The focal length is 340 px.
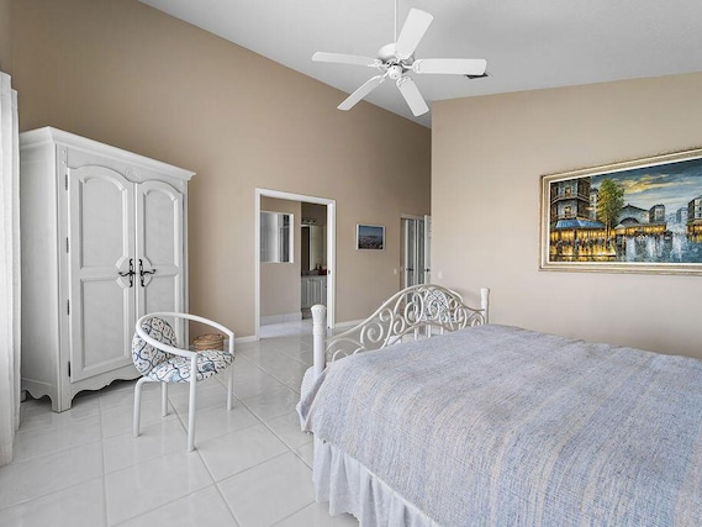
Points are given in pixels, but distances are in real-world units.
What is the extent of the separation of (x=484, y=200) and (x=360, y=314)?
108 inches

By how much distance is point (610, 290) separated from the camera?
3328 mm

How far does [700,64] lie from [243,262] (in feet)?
15.9

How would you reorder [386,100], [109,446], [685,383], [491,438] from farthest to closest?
1. [386,100]
2. [109,446]
3. [685,383]
4. [491,438]

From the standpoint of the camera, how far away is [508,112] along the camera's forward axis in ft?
13.0

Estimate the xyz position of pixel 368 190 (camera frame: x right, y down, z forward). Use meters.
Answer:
(0.30, -1.24, 5.77)

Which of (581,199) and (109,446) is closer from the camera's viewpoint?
(109,446)

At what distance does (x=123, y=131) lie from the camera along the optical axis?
11.3 feet

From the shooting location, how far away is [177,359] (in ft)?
7.58

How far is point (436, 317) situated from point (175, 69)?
13.1 feet

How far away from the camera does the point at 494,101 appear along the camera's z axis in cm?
408

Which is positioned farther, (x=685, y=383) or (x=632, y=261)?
(x=632, y=261)

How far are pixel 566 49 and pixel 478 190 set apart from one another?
1614 mm

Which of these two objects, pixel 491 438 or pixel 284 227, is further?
pixel 284 227

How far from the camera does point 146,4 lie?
356 centimetres

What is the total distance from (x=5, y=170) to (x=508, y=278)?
4410 mm

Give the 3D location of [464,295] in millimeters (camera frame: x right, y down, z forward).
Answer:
(1459, 411, 4303)

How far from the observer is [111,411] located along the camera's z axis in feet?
8.08

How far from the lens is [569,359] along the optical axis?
1.64 metres

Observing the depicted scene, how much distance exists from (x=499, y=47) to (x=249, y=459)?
152 inches

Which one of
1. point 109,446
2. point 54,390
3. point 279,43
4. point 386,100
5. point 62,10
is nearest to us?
point 109,446

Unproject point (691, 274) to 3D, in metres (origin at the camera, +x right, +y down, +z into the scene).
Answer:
(2.94, 0.10, 2.86)

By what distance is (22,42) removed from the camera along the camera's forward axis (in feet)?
9.37
